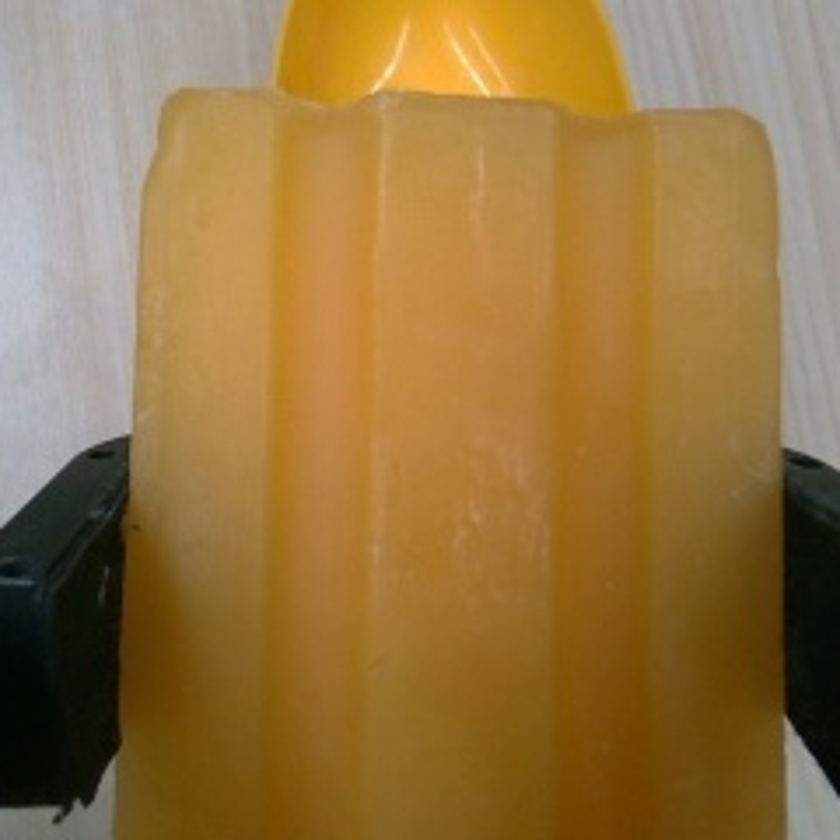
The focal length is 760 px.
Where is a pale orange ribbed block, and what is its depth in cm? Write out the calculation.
Pixel: (453, 628)
Edges: (134, 465), (778, 465)
Size in pixels = 778 − 134 = 644 px
True size ≈ 6.5 cm
Distance = focal length × true size / size in pixels = 760 × 6.5 / 644 = 7.7 cm
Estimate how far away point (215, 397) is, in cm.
7.5
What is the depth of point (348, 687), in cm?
7.2
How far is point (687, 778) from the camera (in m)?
0.074
